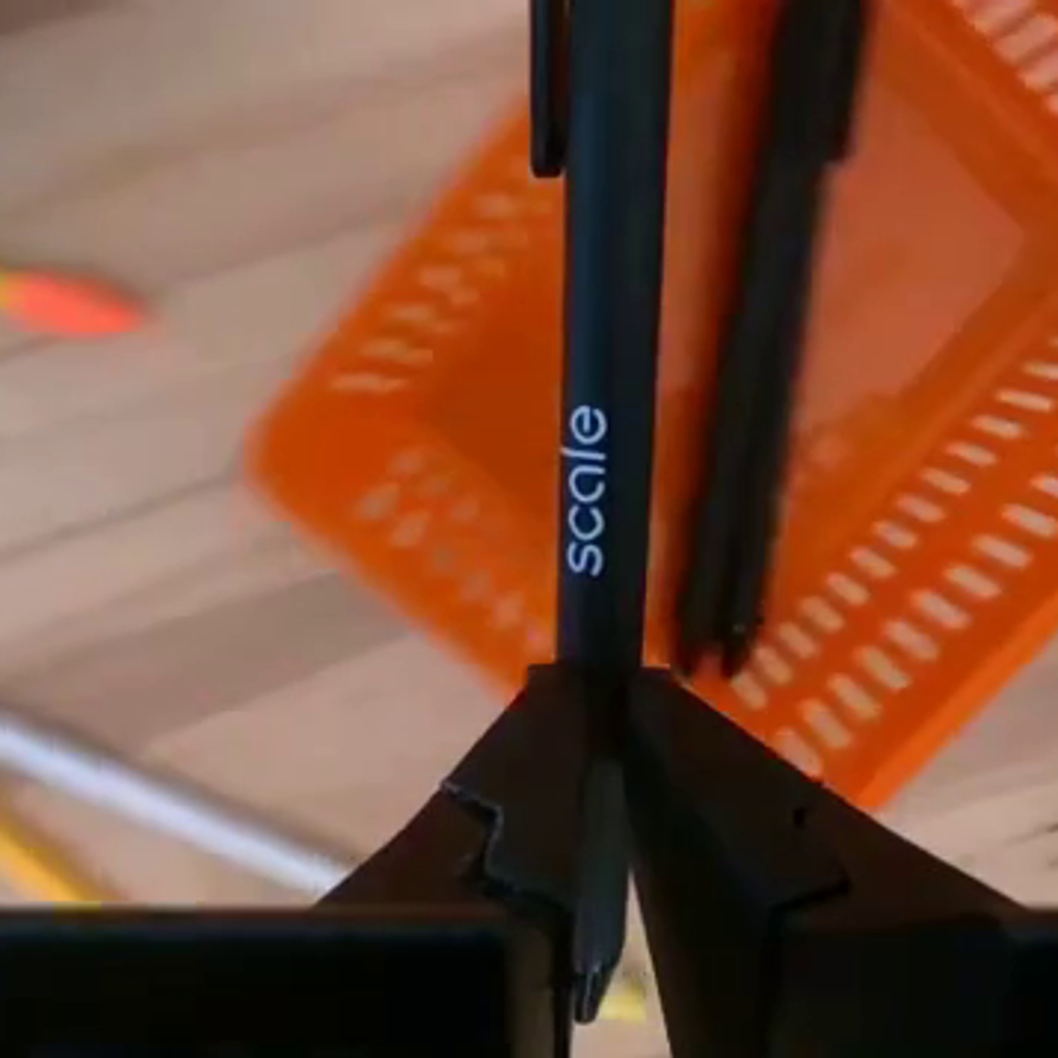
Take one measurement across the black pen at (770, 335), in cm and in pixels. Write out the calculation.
Physical size ≈ 1.5 cm
Opposite edges: (726, 328), (802, 341)
Size in the image = √((802 - 726)² + (341 - 328)²) = 77 px
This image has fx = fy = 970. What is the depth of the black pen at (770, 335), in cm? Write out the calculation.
Depth = focal length × physical size / size in the image = 970 × 1.5 / 77 = 18.9 cm
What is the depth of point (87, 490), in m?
0.20
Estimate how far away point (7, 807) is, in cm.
21.2
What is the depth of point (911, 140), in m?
0.18
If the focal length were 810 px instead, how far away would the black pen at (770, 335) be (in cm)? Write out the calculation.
Depth = focal length × physical size / size in the image = 810 × 1.5 / 77 = 15.8 cm
